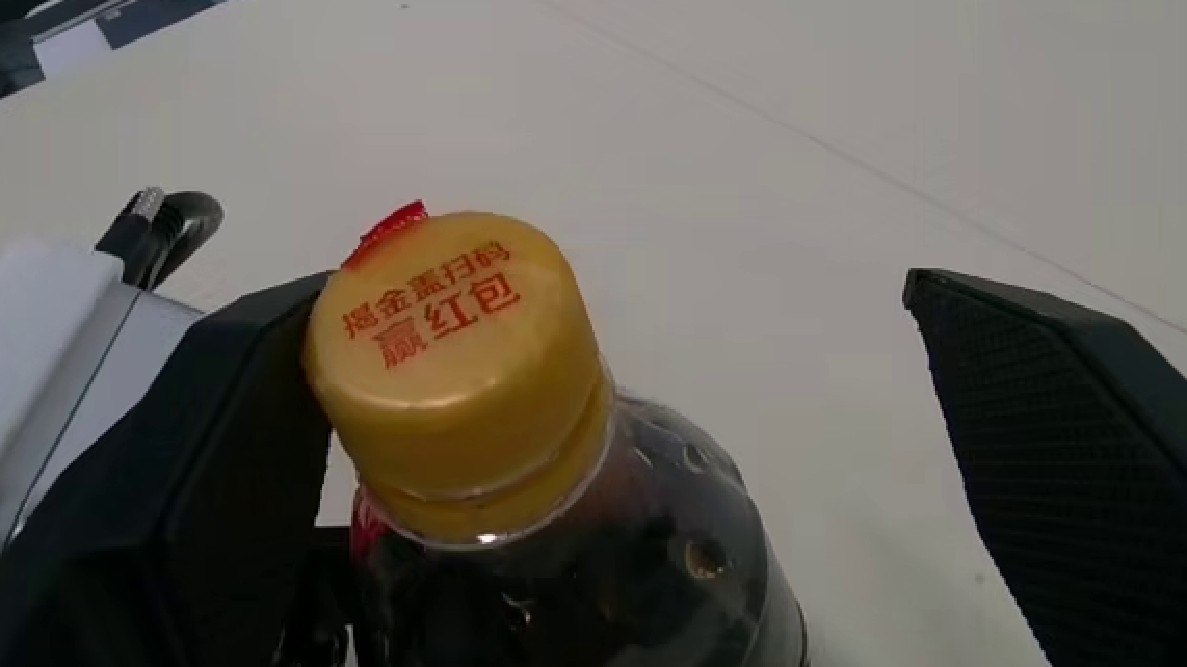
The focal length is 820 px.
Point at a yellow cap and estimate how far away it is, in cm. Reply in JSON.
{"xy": [452, 366], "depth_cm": 7.5}
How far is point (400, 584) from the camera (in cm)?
9.8
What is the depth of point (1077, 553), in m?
0.070
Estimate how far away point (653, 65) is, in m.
0.426
